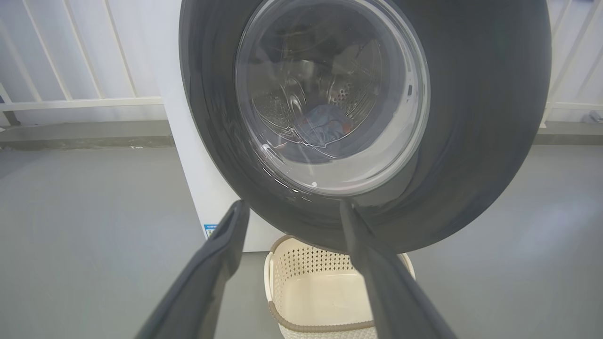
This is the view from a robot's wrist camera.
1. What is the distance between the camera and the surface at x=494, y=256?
Approx. 0.634 metres
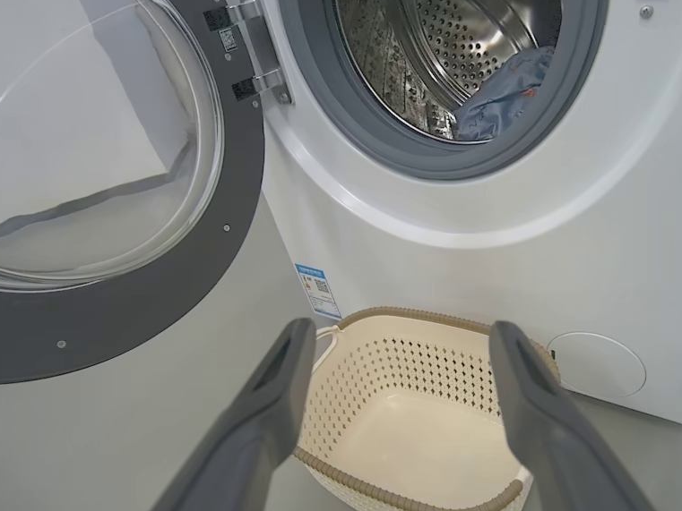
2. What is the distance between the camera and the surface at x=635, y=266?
Approx. 0.366 metres
